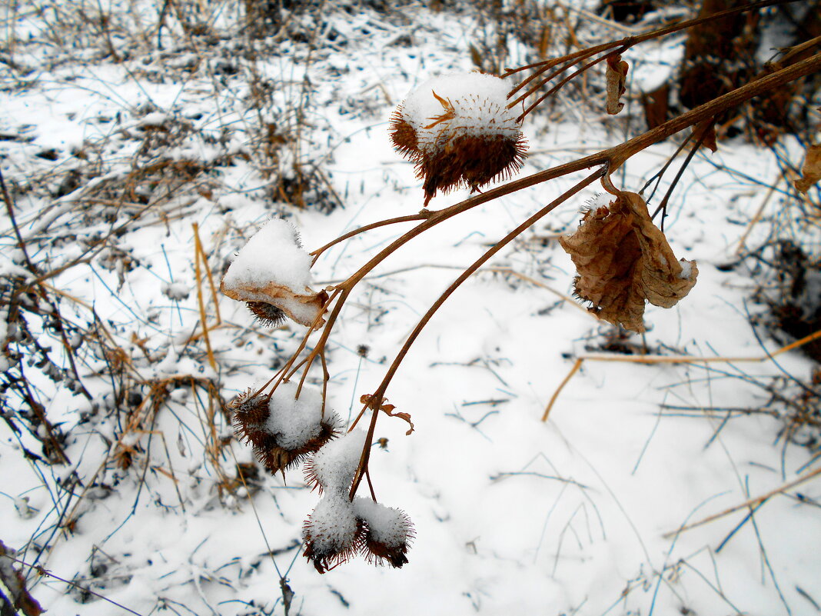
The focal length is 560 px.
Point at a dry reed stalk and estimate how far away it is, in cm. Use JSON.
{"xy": [200, 297], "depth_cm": 42.2}
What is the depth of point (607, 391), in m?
0.500
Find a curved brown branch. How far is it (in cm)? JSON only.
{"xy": [443, 298], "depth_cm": 19.6}
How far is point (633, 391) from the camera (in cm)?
49.8
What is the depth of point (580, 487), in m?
0.431
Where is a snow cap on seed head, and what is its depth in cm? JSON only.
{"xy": [459, 131], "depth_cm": 18.8}
